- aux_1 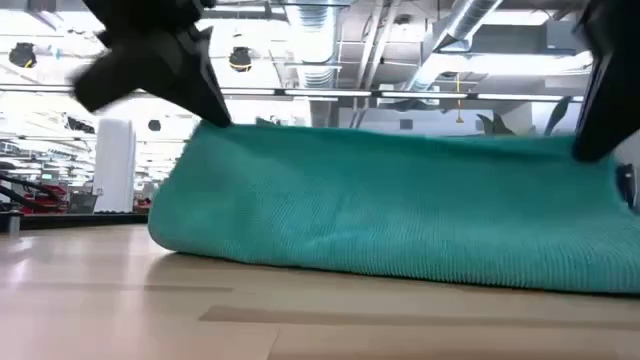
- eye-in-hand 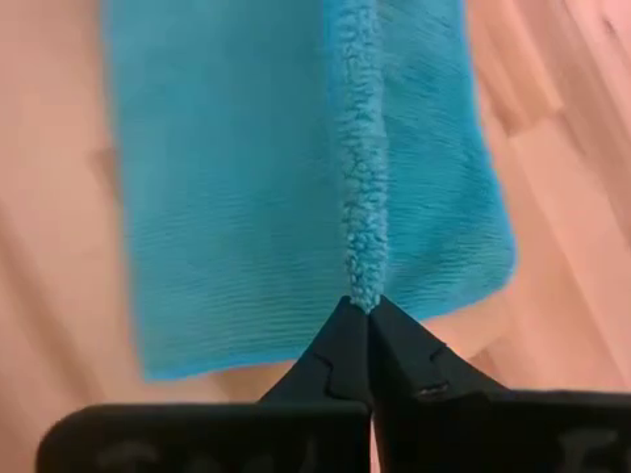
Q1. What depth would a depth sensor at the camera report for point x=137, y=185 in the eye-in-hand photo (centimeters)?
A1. In camera coordinates, point x=137, y=185 in the eye-in-hand photo has a depth of 15.7 centimetres.

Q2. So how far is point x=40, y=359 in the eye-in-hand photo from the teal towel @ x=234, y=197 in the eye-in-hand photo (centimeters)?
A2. A straight line from point x=40, y=359 in the eye-in-hand photo to the teal towel @ x=234, y=197 in the eye-in-hand photo would be 8.7 centimetres long.

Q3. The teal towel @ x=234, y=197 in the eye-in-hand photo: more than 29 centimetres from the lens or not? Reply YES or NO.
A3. NO

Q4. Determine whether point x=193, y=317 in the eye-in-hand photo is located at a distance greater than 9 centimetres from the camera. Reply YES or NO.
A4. YES

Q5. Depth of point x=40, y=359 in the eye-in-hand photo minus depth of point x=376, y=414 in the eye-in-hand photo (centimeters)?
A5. The depth of point x=40, y=359 in the eye-in-hand photo exceeds that of point x=376, y=414 in the eye-in-hand photo by 5.9 centimetres.

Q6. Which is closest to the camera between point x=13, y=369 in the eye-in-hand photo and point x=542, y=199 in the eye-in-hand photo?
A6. Looking at point x=13, y=369 in the eye-in-hand photo and point x=542, y=199 in the eye-in-hand photo, what sits nearer the lens is point x=13, y=369 in the eye-in-hand photo.

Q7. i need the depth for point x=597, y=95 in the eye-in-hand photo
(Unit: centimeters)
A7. The camera's distance to point x=597, y=95 in the eye-in-hand photo comes out to 23.6 centimetres.

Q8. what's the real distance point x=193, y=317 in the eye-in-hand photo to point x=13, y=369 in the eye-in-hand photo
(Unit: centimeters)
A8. The vector from point x=193, y=317 in the eye-in-hand photo to point x=13, y=369 in the eye-in-hand photo has a length of 6.0 centimetres.

